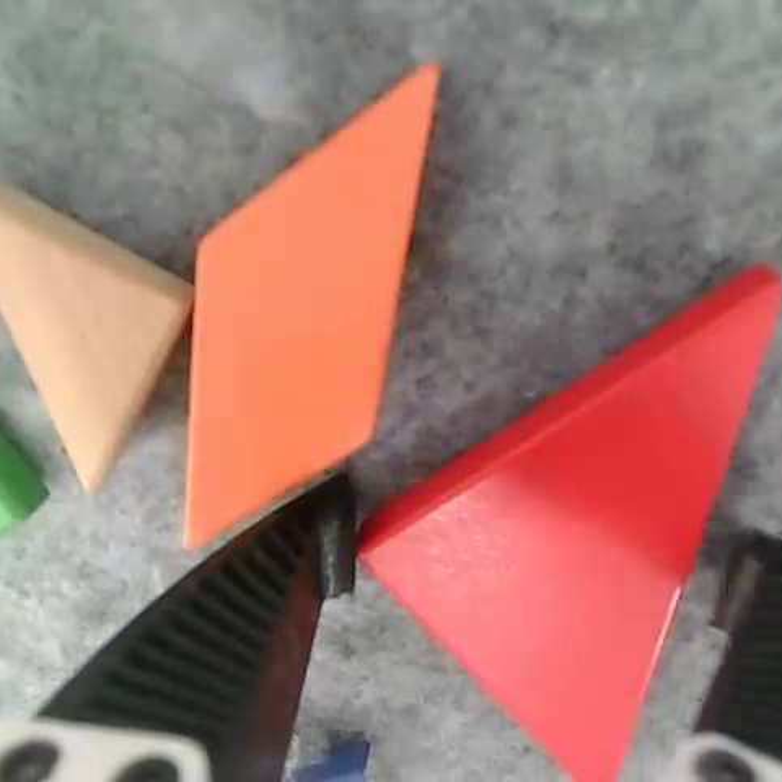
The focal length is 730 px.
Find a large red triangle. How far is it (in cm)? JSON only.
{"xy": [585, 522], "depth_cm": 11.5}
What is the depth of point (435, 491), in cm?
11.7
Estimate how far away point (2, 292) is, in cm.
10.0
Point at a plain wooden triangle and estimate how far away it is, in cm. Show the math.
Location: (72, 318)
Edge pixels: (10, 331), (152, 263)
Span in the image = sqrt((152 - 10)^2 + (331 - 263)^2) = 157 px
Physical span: about 2.2 cm
Distance from the camera = focal length * physical span / span in the image = 730 * 2.2 / 157 = 10.2 cm
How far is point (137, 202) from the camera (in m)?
0.102
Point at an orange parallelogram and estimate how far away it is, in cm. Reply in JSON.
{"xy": [300, 311], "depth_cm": 10.2}
